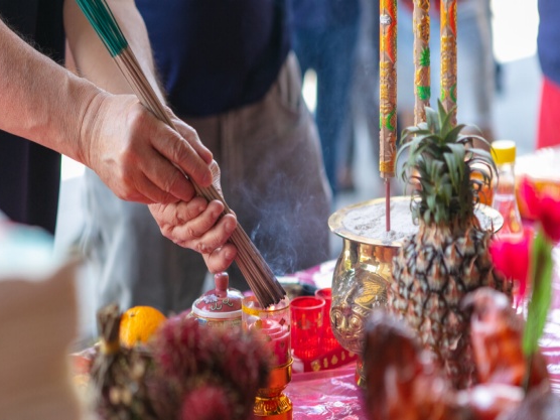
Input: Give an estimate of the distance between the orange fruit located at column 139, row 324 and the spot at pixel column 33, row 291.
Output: 0.52 metres
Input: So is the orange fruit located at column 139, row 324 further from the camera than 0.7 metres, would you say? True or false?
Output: true
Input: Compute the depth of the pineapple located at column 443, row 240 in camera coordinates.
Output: 1.09 metres
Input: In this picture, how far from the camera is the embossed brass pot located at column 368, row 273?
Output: 1.33 metres
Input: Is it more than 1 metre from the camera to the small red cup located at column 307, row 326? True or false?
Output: true
